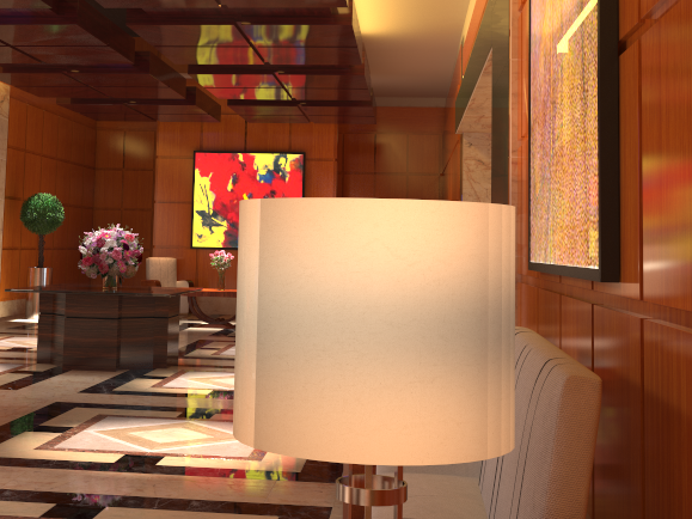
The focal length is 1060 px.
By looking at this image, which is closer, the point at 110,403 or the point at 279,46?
the point at 110,403

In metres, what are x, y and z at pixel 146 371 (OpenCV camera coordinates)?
(-1.90, 1.06, 10.15)

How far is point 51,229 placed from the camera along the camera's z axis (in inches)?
644

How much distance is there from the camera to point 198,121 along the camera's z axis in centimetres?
1766

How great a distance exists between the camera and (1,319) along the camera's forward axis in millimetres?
15928

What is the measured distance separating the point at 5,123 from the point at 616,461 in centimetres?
1347

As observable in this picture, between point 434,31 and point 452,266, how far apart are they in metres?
13.5

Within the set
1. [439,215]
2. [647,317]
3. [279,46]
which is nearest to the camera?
[439,215]

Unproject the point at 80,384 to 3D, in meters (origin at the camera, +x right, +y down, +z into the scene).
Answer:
(-2.26, 1.06, 9.08)

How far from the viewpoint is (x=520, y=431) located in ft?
9.76

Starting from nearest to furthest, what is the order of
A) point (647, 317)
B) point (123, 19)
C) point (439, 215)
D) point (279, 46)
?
point (439, 215) → point (647, 317) → point (279, 46) → point (123, 19)

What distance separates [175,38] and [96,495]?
6.29 meters

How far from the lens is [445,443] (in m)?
1.16

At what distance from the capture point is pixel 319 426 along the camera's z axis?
1151 mm

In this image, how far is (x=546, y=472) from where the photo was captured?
2590 mm

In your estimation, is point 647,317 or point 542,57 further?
point 542,57

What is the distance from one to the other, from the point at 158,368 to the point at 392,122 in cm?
1129

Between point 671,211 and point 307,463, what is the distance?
3798mm

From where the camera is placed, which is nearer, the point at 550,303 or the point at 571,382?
the point at 571,382

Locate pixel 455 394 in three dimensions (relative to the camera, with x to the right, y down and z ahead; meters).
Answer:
(0.12, 0.14, 1.16)

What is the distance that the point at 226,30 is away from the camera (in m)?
10.0

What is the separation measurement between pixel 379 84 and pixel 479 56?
32.9 ft

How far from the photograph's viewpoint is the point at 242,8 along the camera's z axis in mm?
9510
